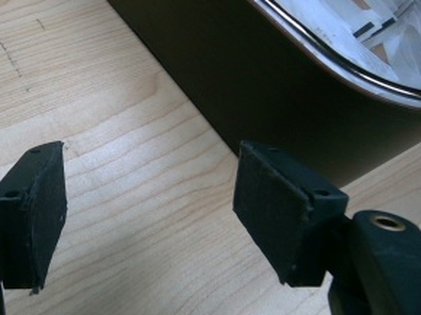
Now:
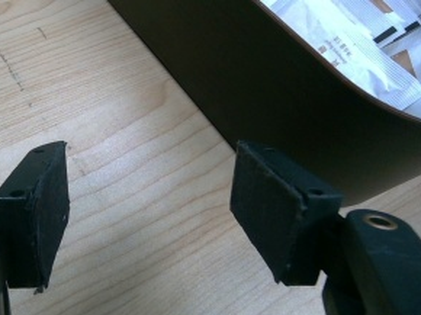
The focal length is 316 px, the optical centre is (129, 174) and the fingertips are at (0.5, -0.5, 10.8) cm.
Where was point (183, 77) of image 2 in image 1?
[175, 70]
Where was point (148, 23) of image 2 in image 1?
[143, 18]
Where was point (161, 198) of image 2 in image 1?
[152, 179]
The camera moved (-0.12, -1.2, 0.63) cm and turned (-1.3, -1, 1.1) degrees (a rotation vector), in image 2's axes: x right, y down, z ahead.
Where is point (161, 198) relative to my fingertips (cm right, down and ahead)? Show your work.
Same point in image 1: (152, 179)
Lens distortion: small
Without the rotation = (152, 179) rotated by (1.3, 1, -1.1) degrees = (158, 171)
Parallax in y = 171 - 198 = -27 px
Pixels from centre = 171 - 174 = -3 px
Depth = (focal length * move down - pixels from centre * move ahead) / parallax = (316 * (-1.2) - (-3) * 0.63) / (-27) = (-379.2 - (-1.89)) / (-27) = -377.31 / (-27) = 14.0 cm
Right of the camera = (x - centre x) * depth / focal length = (161 - 129) * 14.0 / 316 = 1.4 cm
Down from the camera = (y - centre y) * depth / focal length = (198 - 174) * 14.0 / 316 = 1.1 cm
Offset = (right, down, depth) - fingertips = (1.4, 1.1, 14.0) - (0.5, -0.5, 10.8) = (0.9, 1.6, 3.2) cm
Between the fingers? no
